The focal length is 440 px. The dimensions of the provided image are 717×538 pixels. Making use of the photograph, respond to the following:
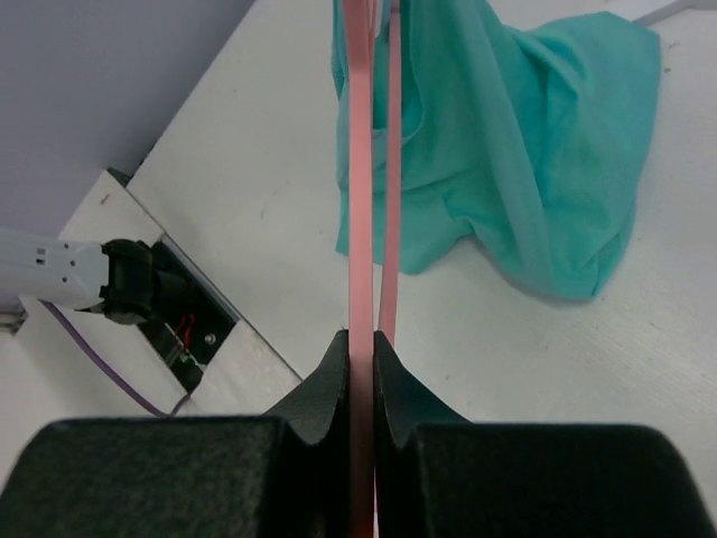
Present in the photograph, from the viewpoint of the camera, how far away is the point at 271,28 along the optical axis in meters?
0.658

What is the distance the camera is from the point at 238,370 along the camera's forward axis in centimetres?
54.9

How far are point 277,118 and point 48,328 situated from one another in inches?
19.76

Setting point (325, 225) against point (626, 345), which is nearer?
point (626, 345)

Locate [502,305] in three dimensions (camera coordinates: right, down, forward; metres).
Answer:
(0.138, 0.030, 0.451)

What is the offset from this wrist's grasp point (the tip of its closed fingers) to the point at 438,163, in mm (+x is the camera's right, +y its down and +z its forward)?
(67, -122, 258)

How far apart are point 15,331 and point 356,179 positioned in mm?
856

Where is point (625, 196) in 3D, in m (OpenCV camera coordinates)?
(0.230, -0.071, 0.389)

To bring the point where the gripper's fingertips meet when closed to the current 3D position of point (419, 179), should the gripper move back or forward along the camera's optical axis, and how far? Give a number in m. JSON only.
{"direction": "forward", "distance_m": 0.279}

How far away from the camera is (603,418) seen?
39.6 cm

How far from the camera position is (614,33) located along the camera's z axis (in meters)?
0.417

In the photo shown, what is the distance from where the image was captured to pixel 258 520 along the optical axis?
0.103ft

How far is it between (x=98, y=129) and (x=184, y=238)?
235mm

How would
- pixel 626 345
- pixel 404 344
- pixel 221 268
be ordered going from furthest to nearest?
1. pixel 221 268
2. pixel 404 344
3. pixel 626 345

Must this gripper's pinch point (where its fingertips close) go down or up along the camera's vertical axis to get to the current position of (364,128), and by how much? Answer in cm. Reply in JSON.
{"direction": "up", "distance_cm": 6.1}

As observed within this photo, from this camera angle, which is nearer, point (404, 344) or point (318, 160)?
point (404, 344)

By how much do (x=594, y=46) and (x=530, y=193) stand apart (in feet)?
0.580

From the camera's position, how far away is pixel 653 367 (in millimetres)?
389

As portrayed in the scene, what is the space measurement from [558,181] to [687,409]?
0.740ft

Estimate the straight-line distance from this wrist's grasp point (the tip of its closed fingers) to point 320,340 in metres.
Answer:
0.380

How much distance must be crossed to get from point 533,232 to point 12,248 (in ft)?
1.495

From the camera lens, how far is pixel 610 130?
1.248 ft

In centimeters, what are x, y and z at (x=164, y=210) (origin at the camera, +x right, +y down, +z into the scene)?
(-30.9, -10.0, 66.7)

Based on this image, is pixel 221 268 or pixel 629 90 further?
pixel 221 268

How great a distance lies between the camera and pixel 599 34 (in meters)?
0.415

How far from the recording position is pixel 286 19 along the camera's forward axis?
2.132 ft

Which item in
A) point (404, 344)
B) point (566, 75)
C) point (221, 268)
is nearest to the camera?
point (566, 75)
